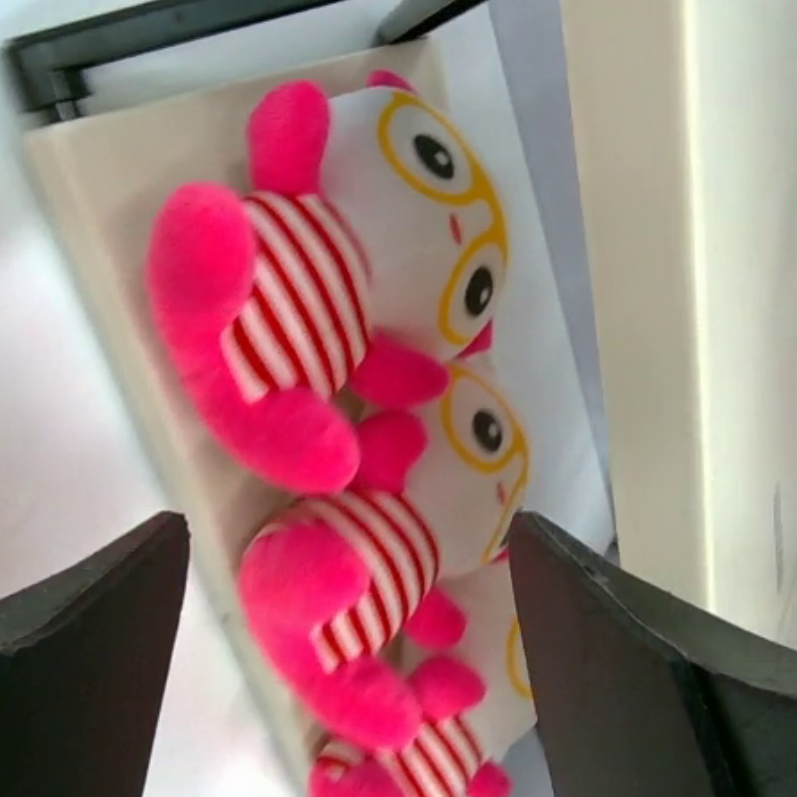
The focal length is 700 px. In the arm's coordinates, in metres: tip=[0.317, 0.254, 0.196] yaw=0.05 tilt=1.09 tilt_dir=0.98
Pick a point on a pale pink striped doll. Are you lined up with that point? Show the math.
Pale pink striped doll: at (339, 575)
Going straight down, the gripper lands at: (3, 454)
Error right in the picture ≈ 0.080 m
Error up in the picture ≈ -0.044 m
Picture right, in the arm's axes = (cos(yaw), sin(yaw)) = (cos(0.05), sin(0.05)) = (0.999, 0.050)
Picture up, in the arm's axes = (-sin(yaw), cos(yaw)) = (-0.050, 0.999)
Move = error right × picture right + error up × picture up = 0.080 × (0.999, 0.050) + (-0.044) × (-0.050, 0.999) = (0.082, -0.040) m
Goal = tip + move = (0.317, 0.254) + (0.082, -0.040) = (0.399, 0.214) m
Length of the move = √(0.082² + (-0.040)²) = 0.091 m
Lined up (within 0.02 m)? 0.091 ≥ 0.02, so no
